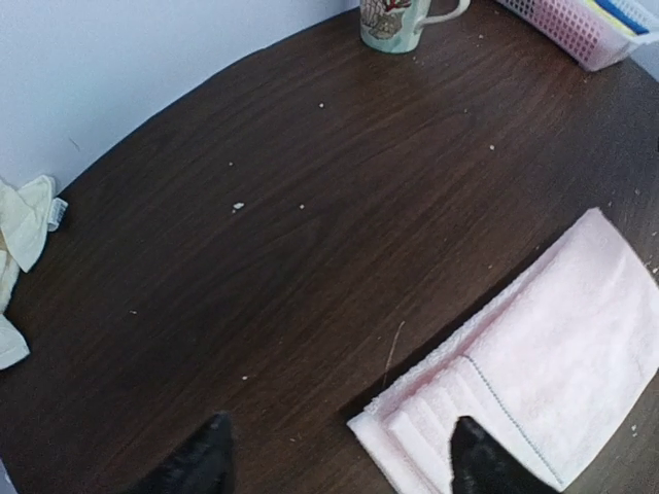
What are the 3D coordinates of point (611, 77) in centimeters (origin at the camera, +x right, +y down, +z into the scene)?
(44.3, -29.2, 39.1)

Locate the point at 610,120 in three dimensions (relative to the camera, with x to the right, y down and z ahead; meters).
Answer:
(0.370, -0.186, 0.348)

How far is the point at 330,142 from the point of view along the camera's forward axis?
0.313 metres

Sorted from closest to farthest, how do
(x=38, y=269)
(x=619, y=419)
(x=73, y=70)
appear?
1. (x=619, y=419)
2. (x=73, y=70)
3. (x=38, y=269)

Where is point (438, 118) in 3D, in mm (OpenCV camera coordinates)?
(102, -143, 328)

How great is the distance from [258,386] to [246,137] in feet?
0.745

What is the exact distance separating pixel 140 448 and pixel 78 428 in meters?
0.066

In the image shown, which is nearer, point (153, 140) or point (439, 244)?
point (439, 244)

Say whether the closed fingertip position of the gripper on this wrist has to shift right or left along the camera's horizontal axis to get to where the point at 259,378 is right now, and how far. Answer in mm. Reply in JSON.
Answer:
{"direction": "left", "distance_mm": 58}

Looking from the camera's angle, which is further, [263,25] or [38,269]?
[263,25]

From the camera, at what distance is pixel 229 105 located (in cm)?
33.4

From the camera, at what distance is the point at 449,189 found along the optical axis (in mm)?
295

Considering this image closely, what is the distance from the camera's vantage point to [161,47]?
11.03 inches

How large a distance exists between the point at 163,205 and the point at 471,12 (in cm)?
51.9

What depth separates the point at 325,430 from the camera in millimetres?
221

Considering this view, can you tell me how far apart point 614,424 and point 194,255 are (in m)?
0.382

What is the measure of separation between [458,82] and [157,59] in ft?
1.101

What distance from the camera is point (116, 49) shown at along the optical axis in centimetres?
24.5

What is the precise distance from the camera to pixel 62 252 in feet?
0.884

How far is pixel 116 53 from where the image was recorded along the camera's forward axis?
247mm

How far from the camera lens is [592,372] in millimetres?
230

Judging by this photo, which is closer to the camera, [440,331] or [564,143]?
[440,331]

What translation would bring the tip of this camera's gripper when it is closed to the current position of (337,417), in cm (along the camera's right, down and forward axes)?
(-0.2, 5.9, 13.2)

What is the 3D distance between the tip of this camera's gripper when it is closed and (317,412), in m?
0.145

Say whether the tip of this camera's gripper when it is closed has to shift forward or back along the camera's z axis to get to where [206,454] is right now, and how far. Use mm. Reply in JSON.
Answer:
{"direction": "back", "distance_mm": 24}

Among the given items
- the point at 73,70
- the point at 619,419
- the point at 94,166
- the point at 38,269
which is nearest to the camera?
the point at 619,419

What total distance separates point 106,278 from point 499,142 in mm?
402
